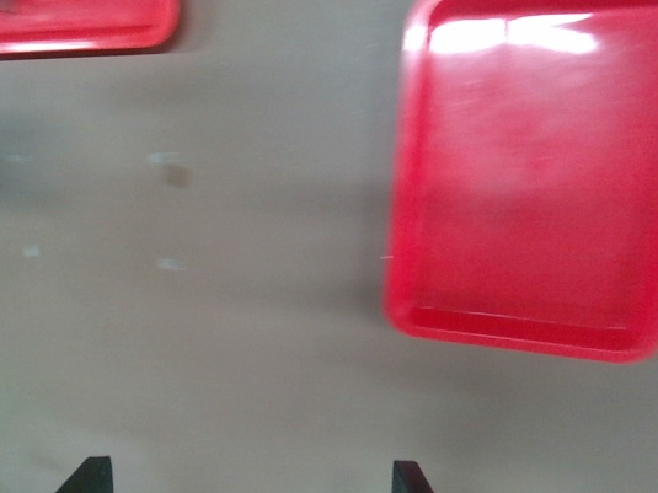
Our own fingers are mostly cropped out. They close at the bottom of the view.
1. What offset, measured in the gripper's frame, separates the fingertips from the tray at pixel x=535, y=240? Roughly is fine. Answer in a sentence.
Move the gripper 26 centimetres to the right, 8 centimetres up and 31 centimetres forward.
